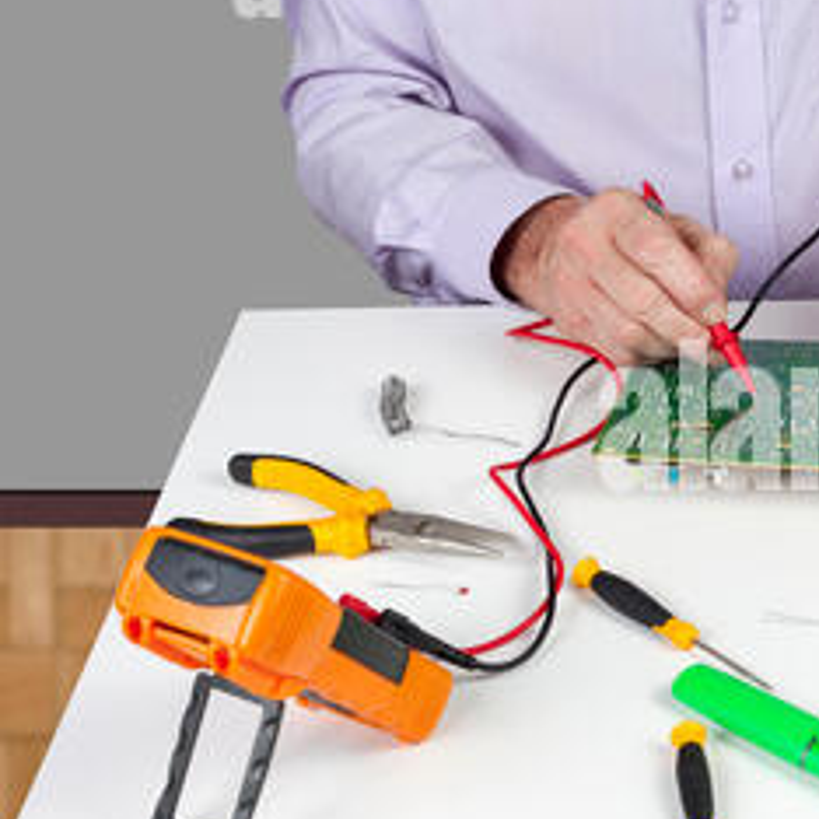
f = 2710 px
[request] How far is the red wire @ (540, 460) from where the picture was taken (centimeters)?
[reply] 131.4
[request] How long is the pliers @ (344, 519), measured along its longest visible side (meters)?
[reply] 0.154
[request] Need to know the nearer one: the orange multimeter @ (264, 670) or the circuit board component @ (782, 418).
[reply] orange multimeter
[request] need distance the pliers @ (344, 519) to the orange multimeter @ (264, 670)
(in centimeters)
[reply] 19.2
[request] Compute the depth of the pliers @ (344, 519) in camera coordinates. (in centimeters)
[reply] 124.0
